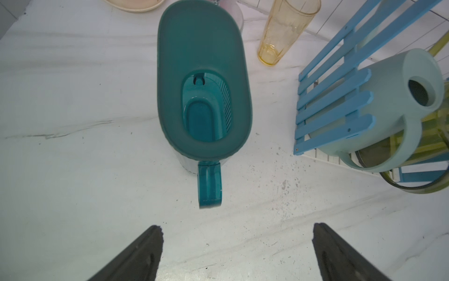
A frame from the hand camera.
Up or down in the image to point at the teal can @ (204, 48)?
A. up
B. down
A.
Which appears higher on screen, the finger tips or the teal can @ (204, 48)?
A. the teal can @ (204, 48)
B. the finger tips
A.
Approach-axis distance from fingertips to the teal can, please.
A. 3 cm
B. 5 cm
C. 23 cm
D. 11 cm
D.
